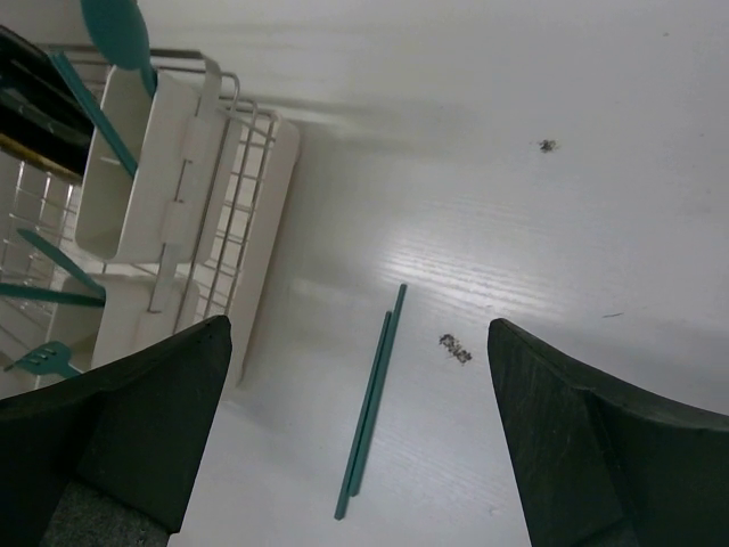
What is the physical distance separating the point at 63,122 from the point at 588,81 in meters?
0.433

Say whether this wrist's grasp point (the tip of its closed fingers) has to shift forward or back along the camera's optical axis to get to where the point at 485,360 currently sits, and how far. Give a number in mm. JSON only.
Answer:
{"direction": "forward", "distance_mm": 190}

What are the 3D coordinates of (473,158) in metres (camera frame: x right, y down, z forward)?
(0.078, -0.088, 0.354)

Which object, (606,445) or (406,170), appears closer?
(606,445)

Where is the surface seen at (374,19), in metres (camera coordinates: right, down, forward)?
(0.000, -0.230, 0.408)

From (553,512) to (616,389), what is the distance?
31 mm

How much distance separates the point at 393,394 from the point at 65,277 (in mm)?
255

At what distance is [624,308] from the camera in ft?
0.973

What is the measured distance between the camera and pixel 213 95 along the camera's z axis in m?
0.313

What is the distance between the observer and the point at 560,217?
12.60 inches

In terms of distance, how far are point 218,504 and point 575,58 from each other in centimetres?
52.2

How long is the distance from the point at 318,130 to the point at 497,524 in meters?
0.368

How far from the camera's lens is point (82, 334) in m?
0.314

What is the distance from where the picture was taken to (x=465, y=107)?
0.360 m

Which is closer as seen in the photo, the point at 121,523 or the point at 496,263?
the point at 121,523

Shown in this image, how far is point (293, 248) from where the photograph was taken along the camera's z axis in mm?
434

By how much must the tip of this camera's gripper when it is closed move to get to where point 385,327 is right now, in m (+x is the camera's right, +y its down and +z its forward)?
(0.015, 0.029, 0.230)

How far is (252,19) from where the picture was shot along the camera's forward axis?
48.4 cm

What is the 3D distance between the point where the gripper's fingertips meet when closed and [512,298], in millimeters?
213

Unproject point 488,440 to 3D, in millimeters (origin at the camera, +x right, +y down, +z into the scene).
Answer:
(85, 128, 334)

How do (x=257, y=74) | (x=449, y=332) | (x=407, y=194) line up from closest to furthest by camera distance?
1. (x=449, y=332)
2. (x=407, y=194)
3. (x=257, y=74)

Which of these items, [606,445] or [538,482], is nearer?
[606,445]

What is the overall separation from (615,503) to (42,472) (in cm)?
8.8

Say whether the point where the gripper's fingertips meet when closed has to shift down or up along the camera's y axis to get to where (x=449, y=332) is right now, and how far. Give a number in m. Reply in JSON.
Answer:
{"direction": "down", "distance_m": 0.030}

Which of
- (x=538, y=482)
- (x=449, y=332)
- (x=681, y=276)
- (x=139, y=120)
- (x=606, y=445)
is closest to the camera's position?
(x=606, y=445)

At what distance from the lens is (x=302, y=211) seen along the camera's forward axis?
43.3 centimetres

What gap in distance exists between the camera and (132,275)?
30.8 centimetres
